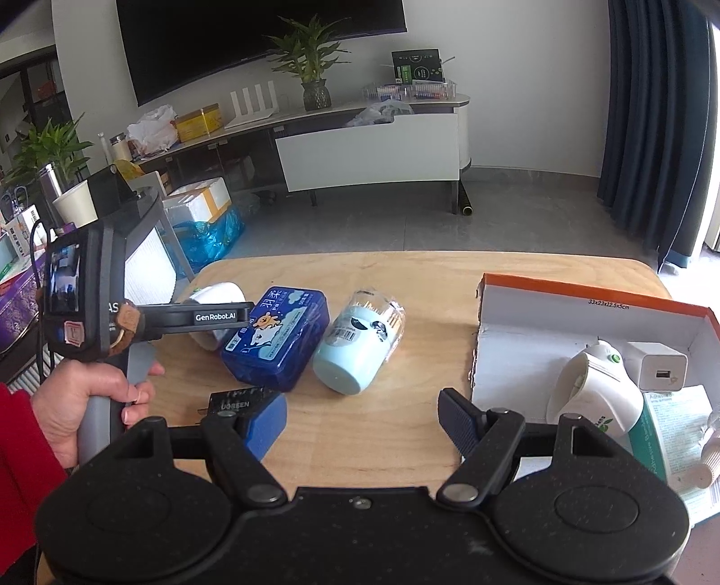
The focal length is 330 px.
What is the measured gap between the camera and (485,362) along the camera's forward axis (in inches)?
9.30

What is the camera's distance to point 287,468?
19.9cm

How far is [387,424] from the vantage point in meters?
0.215

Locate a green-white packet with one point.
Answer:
[675,428]

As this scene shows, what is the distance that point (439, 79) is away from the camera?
3.436 feet

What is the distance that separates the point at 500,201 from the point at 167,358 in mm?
1320

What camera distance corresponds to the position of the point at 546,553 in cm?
3.7

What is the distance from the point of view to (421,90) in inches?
39.48

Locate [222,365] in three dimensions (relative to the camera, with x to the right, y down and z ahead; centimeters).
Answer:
(-12.1, 4.3, 27.4)

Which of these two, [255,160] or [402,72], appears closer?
[402,72]

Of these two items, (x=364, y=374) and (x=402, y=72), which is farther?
(x=402, y=72)

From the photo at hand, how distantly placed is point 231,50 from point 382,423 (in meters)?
1.576

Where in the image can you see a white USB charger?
(657,365)

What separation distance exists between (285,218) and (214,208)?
12.75 inches

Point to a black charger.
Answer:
(239, 403)

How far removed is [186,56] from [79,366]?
164.9 centimetres

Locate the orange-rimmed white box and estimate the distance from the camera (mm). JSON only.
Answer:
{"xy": [540, 342], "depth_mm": 238}

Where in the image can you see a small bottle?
(707,455)

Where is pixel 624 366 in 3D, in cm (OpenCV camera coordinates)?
(18.0, 3.4, 17.7)

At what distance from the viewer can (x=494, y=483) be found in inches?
2.33

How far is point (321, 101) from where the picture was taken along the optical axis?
107.4 cm

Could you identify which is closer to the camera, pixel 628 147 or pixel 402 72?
pixel 628 147
